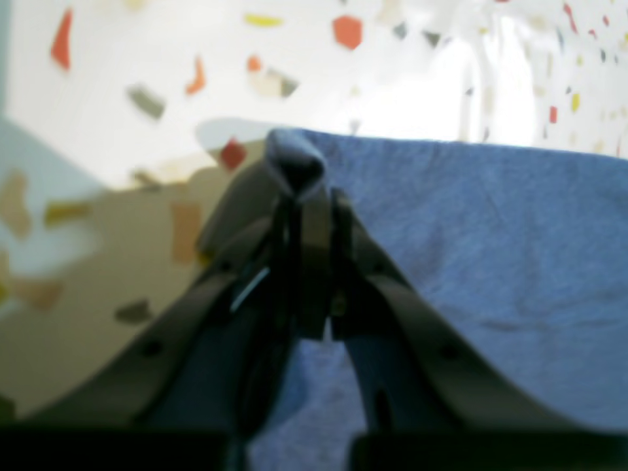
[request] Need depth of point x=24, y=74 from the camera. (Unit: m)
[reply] 0.088 m.
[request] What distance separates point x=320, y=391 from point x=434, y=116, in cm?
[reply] 12.6 cm.
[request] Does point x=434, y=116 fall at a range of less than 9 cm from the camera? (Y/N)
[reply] N.
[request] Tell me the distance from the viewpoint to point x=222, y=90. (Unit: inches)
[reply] 4.5 in.
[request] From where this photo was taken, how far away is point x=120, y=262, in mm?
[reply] 100 mm.
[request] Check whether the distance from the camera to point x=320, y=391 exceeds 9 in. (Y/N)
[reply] N.
